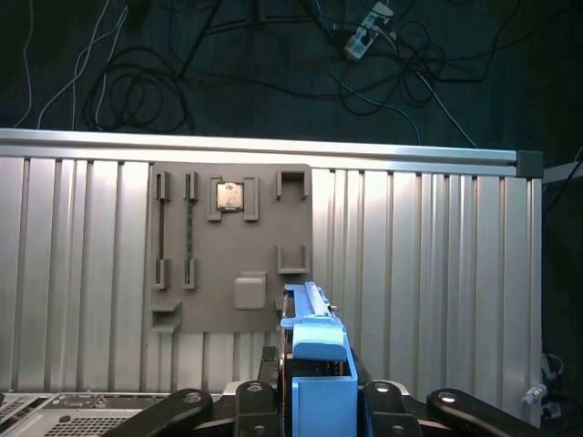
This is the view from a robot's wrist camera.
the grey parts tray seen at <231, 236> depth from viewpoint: 46 cm
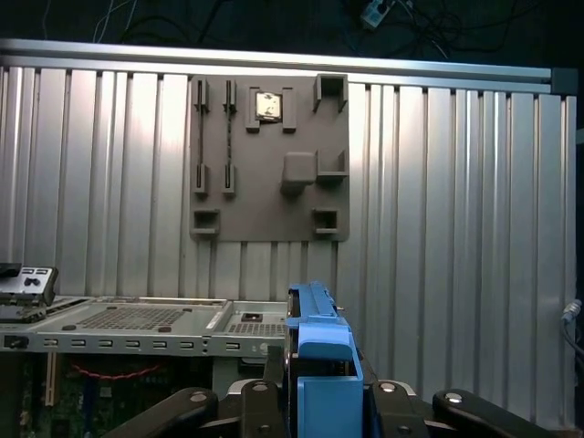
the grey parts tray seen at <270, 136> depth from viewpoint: 47 cm
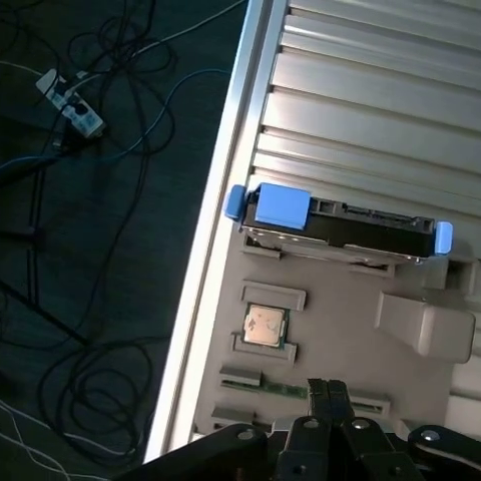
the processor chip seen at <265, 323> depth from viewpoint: 34 cm
